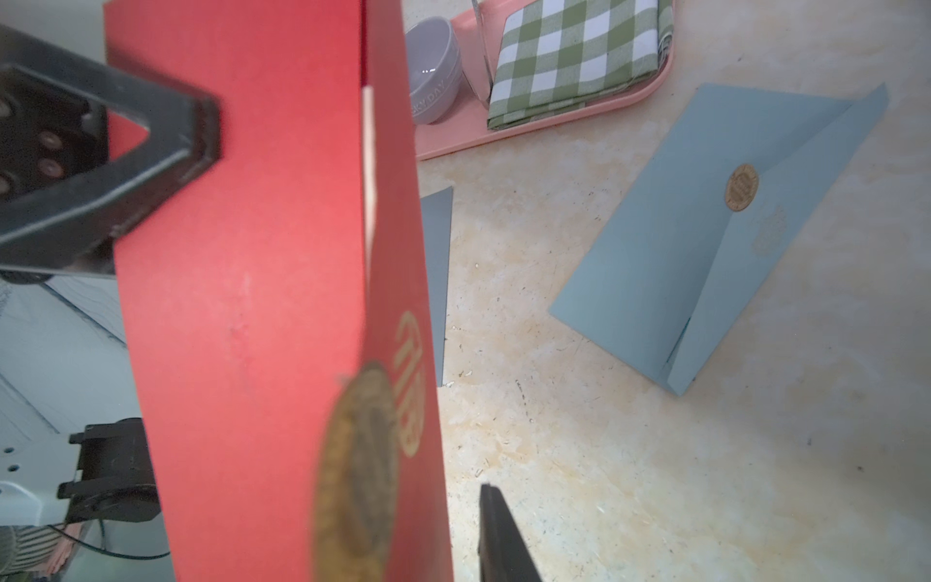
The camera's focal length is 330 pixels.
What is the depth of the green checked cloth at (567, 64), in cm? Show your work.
Physical size ≈ 16.6 cm
Edge pixels: (498, 64), (661, 64)
Size in the image = 661 - 498 = 163 px
Distance = focal length · physical size / size in the image = 330 · 16.6 / 163 = 33.6 cm
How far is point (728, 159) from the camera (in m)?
0.243
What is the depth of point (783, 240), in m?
0.213
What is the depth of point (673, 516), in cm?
20.2
